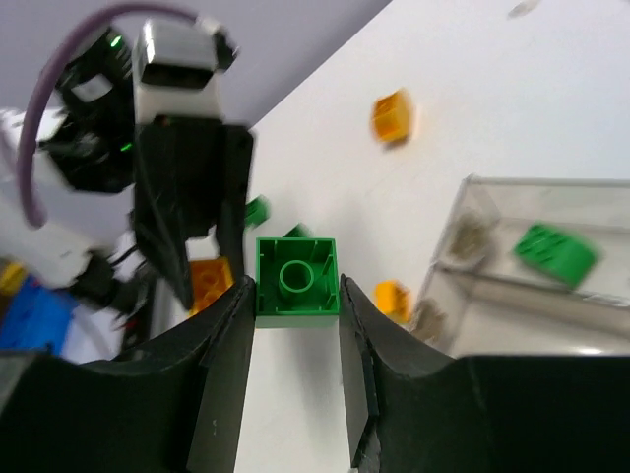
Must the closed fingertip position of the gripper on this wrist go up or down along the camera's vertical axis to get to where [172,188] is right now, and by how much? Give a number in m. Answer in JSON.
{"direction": "up", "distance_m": 0.052}

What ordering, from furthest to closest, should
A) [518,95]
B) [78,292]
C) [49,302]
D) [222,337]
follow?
[49,302] → [78,292] → [518,95] → [222,337]

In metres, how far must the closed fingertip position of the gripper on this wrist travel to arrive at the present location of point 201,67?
0.16

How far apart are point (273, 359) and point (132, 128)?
0.28m

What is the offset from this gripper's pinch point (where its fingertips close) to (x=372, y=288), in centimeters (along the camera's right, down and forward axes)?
(6.5, 3.1, 25.0)

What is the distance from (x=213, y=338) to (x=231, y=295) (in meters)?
0.03

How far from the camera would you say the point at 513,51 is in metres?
0.43

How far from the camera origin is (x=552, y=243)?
0.927 ft

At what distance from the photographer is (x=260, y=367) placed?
45.1 cm

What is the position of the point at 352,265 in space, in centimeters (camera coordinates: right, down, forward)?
(4.2, 2.6, 43.3)

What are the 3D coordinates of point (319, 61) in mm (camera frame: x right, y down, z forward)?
(8, -355, 754)

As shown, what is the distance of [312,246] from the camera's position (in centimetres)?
15.6

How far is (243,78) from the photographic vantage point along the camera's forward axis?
75.4 centimetres

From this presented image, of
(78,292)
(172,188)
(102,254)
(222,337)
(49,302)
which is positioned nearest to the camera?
(222,337)

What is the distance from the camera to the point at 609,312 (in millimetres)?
229

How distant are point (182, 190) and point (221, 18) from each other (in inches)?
20.80

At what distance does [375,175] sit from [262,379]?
0.911 ft

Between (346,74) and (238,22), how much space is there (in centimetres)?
22.5

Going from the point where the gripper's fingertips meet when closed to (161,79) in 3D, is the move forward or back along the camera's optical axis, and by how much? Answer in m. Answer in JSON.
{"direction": "forward", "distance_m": 0.094}

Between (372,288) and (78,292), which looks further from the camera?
(78,292)

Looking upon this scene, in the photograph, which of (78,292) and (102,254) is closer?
(78,292)

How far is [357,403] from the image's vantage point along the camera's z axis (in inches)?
3.45

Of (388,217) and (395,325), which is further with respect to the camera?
(388,217)

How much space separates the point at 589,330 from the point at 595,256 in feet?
0.17

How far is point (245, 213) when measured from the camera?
286mm

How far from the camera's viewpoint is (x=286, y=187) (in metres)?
0.60

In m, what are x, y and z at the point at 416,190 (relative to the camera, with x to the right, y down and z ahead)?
(0.111, -0.057, 0.423)
